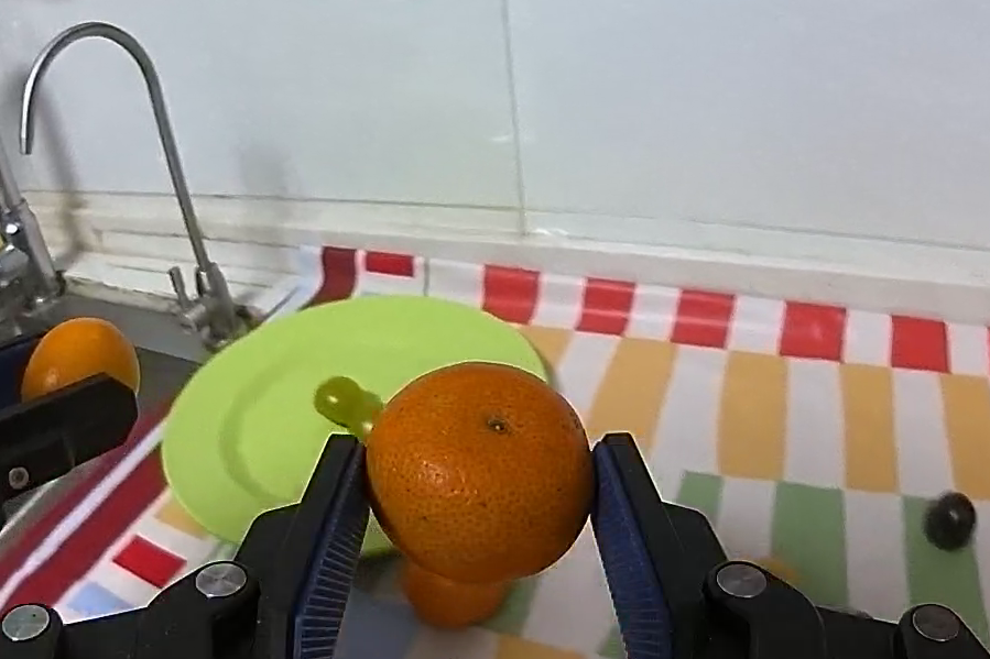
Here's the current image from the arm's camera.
the larger orange near x=478, y=458 width, estimated (inches) = 1.5
proximity winner the larger orange near x=478, y=458 vs the faucet near x=19, y=264 = larger orange
the green plate depth from viewpoint (inches) = 14.6
the small orange fruit near x=80, y=349 depth (from camera) (inches) = 6.0
